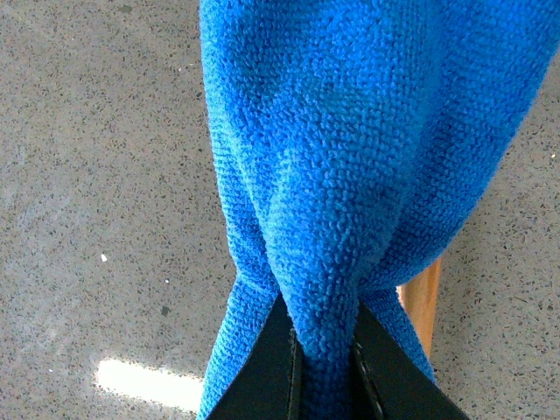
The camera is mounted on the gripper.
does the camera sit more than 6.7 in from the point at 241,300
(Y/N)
N
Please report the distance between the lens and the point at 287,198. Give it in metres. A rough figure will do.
approximately 0.07 m
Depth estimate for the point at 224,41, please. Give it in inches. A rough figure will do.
approximately 3 in
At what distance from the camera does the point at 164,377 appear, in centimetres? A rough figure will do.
approximately 28 cm
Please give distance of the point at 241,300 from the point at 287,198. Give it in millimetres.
approximately 44 mm
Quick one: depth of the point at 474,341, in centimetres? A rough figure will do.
approximately 24 cm
